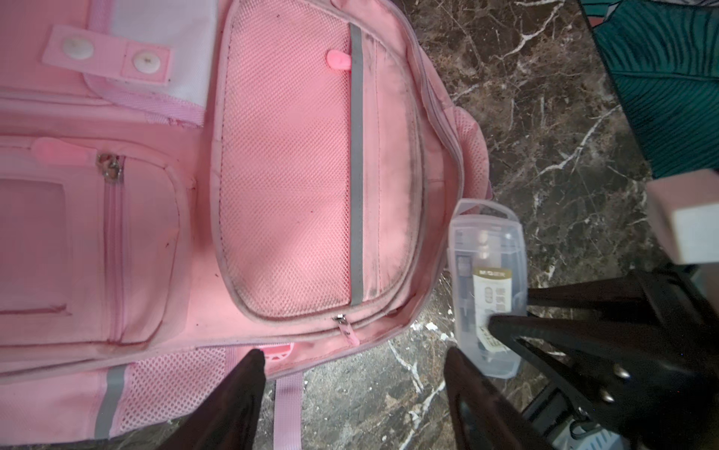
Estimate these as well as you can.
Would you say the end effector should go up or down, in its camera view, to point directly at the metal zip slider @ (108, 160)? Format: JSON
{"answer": "up"}
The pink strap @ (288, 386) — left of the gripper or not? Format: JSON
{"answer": true}
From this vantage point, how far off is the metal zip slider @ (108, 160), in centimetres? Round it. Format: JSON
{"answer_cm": 14}
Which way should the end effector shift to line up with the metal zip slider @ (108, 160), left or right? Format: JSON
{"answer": "left"}
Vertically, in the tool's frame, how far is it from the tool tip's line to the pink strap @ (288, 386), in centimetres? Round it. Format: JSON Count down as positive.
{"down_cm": 16}
